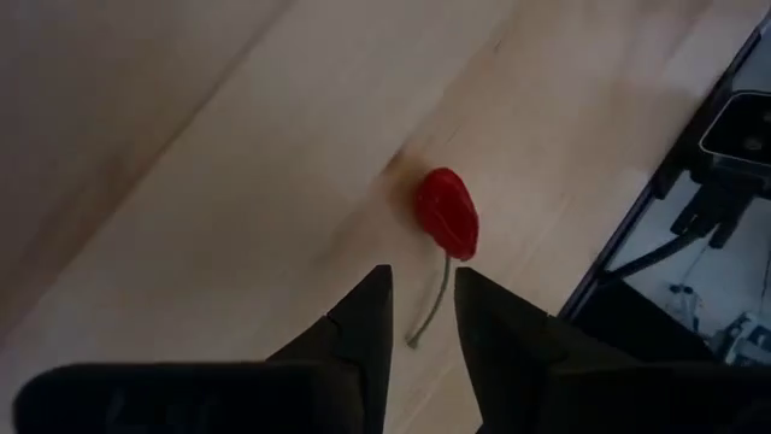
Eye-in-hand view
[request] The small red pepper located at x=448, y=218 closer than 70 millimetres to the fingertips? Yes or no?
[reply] yes
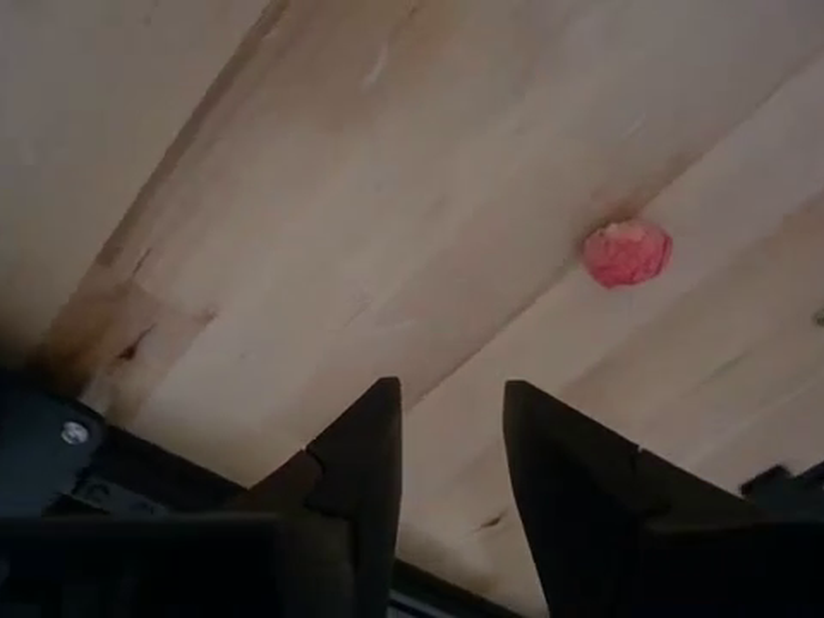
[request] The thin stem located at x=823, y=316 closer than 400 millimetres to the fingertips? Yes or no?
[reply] yes
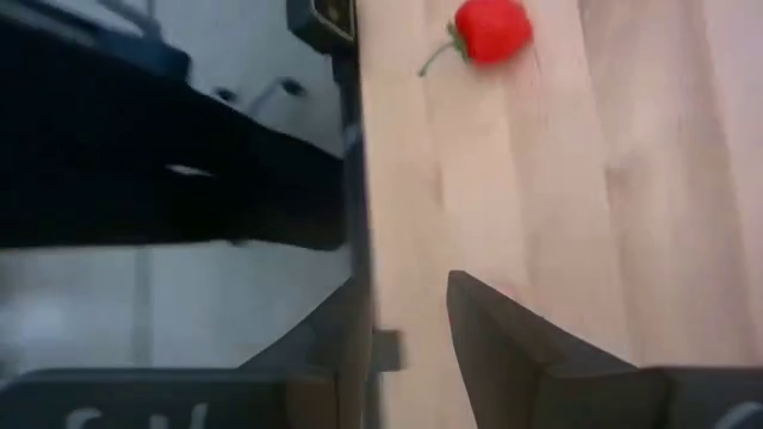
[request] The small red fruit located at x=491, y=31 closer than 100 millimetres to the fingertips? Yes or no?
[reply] no
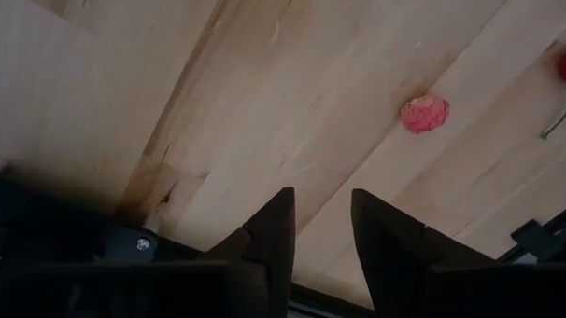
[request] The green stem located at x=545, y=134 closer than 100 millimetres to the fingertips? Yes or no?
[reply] no
